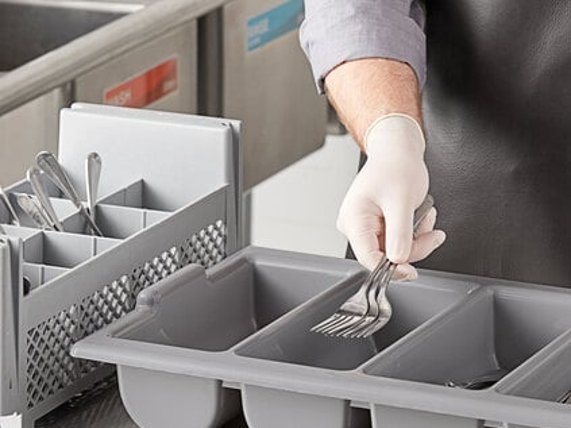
Which of the red label at [145, 87] and the grey plastic flatware bin at [409, 371] is at the greater distance from the camera?
Answer: the red label
Can you estimate how far the red label at [145, 87] is from the white latex glove at [390, 199] (feet)? No need to be exact.
Answer: roughly 5 feet
